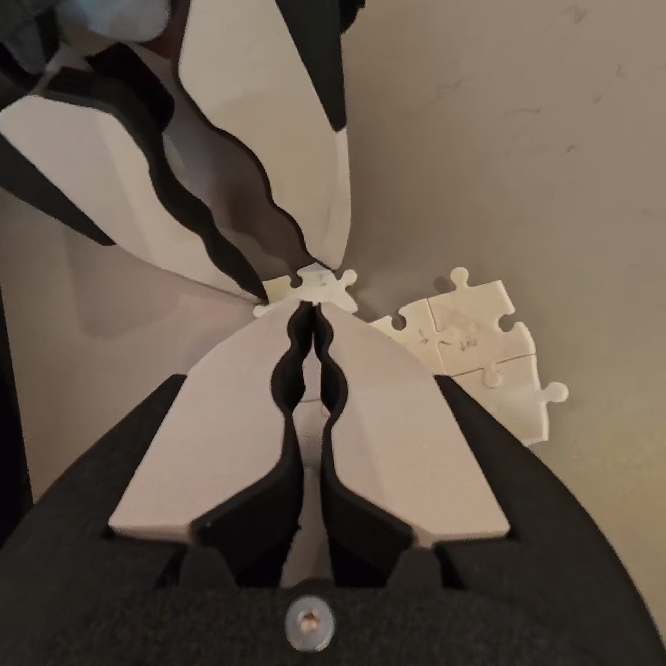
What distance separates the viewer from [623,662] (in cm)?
5.1

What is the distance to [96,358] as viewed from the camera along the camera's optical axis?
178 mm

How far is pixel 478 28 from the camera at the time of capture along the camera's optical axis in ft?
0.54

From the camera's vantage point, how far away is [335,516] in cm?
7.2

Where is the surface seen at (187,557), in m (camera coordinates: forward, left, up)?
(0.057, 0.021, -0.032)

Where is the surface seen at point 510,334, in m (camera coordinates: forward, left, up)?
(0.131, -0.055, -0.001)

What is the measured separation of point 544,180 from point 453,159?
0.03 m

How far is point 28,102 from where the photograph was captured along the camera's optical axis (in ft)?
0.29

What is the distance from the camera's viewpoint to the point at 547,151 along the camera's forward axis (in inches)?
5.98

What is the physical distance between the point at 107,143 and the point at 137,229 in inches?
1.00

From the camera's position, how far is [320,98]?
3.90 inches

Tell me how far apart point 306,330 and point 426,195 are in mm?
77

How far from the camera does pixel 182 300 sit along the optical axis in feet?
0.57

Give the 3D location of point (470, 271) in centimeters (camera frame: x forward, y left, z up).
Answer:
(15.0, -4.8, 2.2)

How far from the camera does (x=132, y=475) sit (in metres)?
0.07
